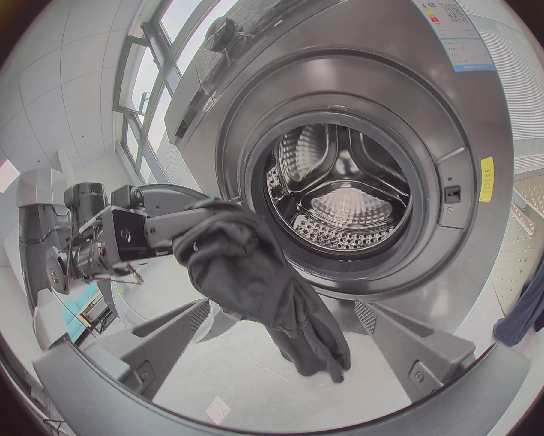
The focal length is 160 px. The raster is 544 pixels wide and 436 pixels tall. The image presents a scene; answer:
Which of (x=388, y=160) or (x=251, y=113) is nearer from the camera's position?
(x=251, y=113)

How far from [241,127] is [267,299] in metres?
0.254

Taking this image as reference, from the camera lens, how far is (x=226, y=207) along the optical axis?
151 mm

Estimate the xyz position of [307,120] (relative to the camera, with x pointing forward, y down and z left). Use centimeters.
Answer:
(17.5, -12.3, -4.3)

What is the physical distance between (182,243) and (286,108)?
204 mm

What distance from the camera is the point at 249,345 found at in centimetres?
54.6

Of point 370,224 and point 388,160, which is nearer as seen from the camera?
point 388,160

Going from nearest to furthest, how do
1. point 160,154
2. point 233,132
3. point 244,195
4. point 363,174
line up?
point 233,132, point 244,195, point 363,174, point 160,154

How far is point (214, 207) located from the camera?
150 mm

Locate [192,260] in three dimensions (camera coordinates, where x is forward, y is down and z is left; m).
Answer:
(0.116, 0.034, 0.065)

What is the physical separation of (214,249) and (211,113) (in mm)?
251

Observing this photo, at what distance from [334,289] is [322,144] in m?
0.414

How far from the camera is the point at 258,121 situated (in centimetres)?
21.7

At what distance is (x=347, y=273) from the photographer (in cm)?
28.8

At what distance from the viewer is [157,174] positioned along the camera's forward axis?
2175 mm

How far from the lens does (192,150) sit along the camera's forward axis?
32.8cm

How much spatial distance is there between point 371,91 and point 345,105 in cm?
3.4

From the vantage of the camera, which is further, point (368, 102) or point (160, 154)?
point (160, 154)

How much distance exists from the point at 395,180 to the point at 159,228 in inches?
21.58

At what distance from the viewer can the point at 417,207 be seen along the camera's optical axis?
152mm

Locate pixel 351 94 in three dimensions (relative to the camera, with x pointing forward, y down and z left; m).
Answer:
(0.135, -0.140, -0.087)

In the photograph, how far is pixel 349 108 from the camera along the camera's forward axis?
5.57 inches

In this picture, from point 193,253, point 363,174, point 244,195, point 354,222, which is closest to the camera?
point 193,253
